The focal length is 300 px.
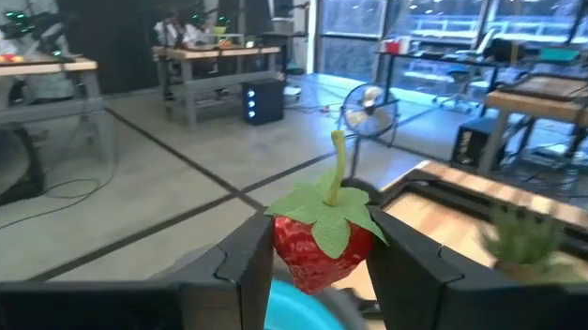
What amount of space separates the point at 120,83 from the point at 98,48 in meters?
0.504

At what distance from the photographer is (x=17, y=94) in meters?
2.170

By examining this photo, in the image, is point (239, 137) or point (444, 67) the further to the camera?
point (444, 67)

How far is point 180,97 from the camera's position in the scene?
355.1cm

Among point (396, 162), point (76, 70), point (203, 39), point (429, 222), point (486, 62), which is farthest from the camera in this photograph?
point (203, 39)

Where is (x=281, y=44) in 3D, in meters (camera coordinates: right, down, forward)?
(-0.157, -1.557, 3.931)

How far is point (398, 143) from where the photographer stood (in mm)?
2998

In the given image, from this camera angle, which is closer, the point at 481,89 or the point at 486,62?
the point at 486,62

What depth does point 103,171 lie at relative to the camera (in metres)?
2.511

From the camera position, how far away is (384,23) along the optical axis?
4351 mm

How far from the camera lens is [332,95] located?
4.559 m

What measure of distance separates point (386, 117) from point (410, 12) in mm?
2001

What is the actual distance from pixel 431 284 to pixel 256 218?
5.1cm

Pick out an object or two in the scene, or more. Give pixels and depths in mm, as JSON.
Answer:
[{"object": "red strawberry", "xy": [316, 248], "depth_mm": 87}]

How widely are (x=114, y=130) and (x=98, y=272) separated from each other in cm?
227.7

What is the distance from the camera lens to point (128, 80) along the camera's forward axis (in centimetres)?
422.0

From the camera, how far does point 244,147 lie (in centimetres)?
299.5

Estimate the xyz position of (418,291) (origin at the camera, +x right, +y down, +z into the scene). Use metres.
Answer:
(0.028, 0.028, 0.066)
